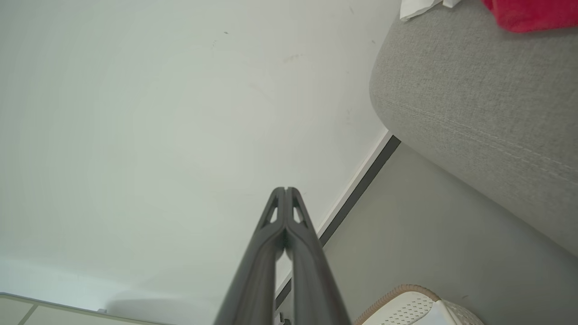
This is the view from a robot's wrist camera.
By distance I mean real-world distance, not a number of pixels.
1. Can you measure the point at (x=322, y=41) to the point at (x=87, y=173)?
77 cm
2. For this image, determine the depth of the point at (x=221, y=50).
53 cm
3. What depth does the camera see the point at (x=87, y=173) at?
65 cm
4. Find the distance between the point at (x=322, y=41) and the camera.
55 cm
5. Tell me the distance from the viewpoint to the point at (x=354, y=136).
68 cm
